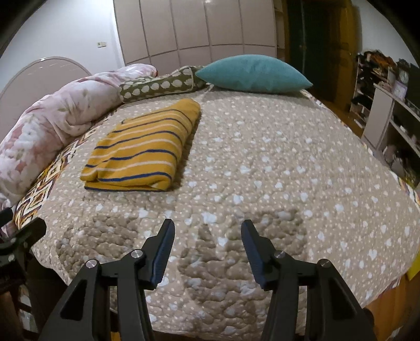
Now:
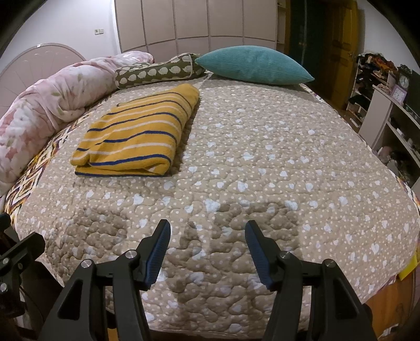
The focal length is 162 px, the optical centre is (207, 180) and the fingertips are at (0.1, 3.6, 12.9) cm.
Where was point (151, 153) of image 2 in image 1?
[154, 171]
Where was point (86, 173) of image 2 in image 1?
[95, 188]
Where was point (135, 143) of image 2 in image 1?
[139, 161]
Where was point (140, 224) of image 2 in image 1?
[144, 235]
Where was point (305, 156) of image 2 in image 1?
[301, 166]
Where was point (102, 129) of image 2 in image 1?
[108, 146]
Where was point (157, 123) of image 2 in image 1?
[158, 142]
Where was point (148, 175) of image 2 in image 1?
[151, 190]
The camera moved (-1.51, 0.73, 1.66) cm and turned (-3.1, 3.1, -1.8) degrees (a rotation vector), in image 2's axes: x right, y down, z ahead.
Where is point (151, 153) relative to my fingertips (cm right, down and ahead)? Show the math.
In image 1: (154, 171)
Lens distortion: small
With the camera's turn undone = (154, 171) rotated by (3.1, -3.1, 1.8) degrees = (144, 160)
Parallax in x = 144 - 151 = -7 px, too small to triangulate
Depth by eye ≈ 19.3 cm
Right of the camera ≈ -7.0 cm
Down from the camera ≈ -3.4 cm
From the fingertips = (right, down, depth) - fingertips = (-7.0, -3.4, 19.3) - (0.1, 3.6, 12.9) = (-7.1, -7.0, 6.4) cm
Between the fingers? no
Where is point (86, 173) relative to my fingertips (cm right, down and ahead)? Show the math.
In image 1: (95, 188)
Lens distortion: too large to triangulate
Depth by eye ≈ 22.6 cm
Right of the camera ≈ -21.2 cm
Down from the camera ≈ -1.2 cm
From the fingertips = (right, down, depth) - fingertips = (-21.2, -1.2, 22.6) - (0.1, 3.6, 12.9) = (-21.3, -4.8, 9.7) cm
Between the fingers? no
